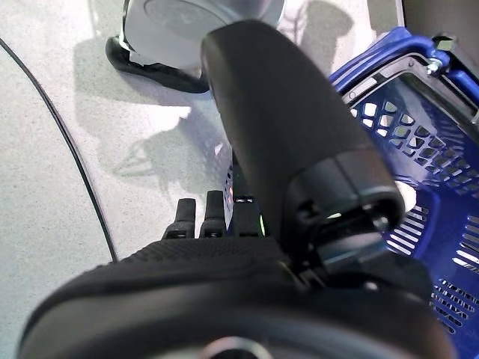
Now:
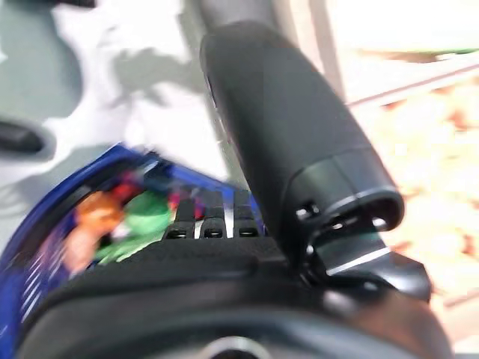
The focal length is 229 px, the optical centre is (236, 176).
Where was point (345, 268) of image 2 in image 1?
moved
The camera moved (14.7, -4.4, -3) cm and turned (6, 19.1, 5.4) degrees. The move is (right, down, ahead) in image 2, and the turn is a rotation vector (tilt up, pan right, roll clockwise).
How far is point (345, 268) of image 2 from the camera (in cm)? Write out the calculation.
In image 1: it moved, so can't triangulate
Estimated depth ≈ 5.7 cm
